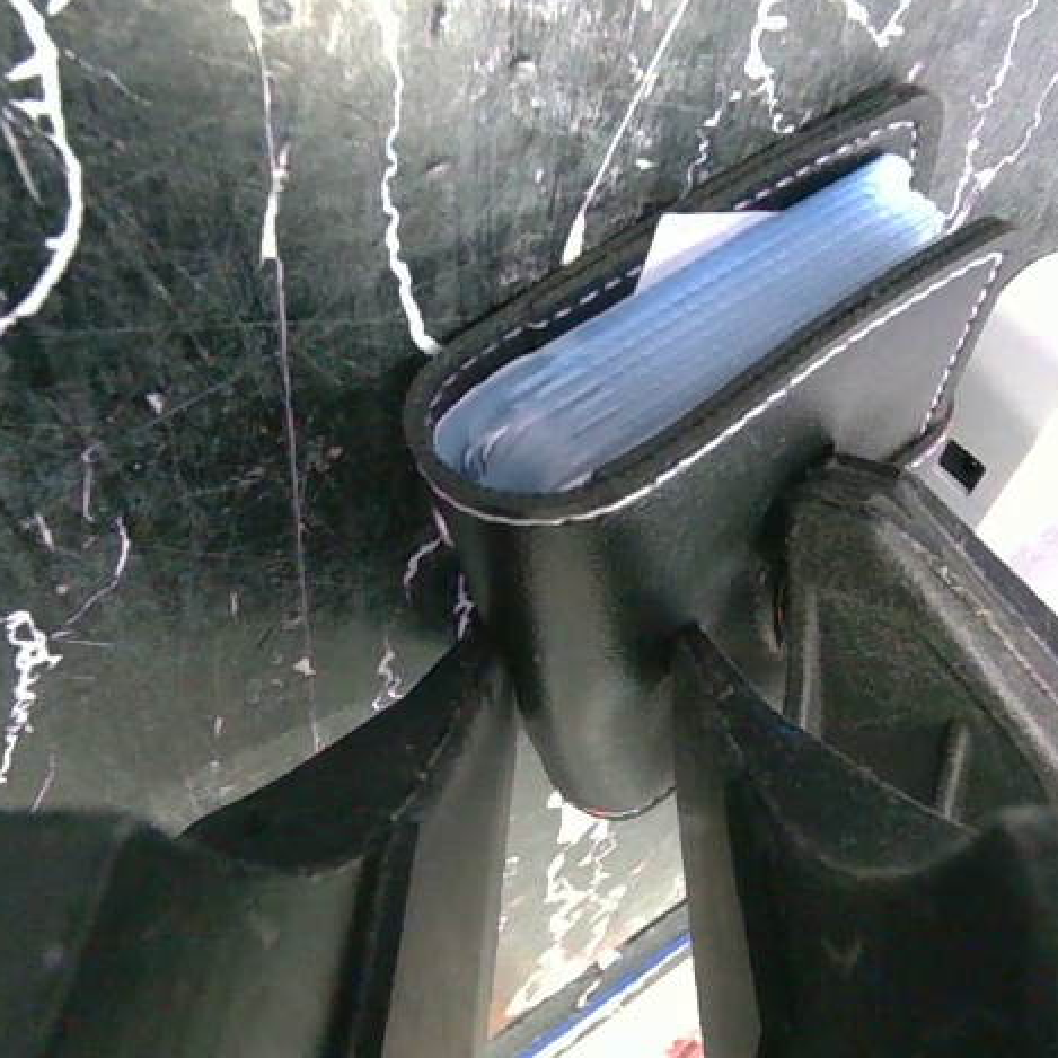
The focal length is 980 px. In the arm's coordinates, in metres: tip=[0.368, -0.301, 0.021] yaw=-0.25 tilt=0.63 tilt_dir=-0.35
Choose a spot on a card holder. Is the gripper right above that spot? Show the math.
Card holder: pixel (619, 560)
Where the gripper would land: (589, 641)
Offset right in the image ~ -0.004 m
Offset up in the image ~ 0.041 m
Image right, in the arm's axes = (cos(yaw), sin(yaw)) = (cos(-0.25), sin(-0.25)) = (0.969, -0.247)
Image up, in the arm's axes = (-sin(yaw), cos(yaw)) = (0.247, 0.969)
Move = offset right * image right + offset up * image up = -0.004 * (0.969, -0.247) + 0.041 * (0.247, 0.969) = (0.006, 0.041) m
New position = tip + move = (0.368, -0.301) + (0.006, 0.041) = (0.374, -0.260) m
Length of the move = sqrt(0.006**2 + 0.041**2) = 0.041 m
Lined up (within 0.02 m)? 0.041 >= 0.02, so no
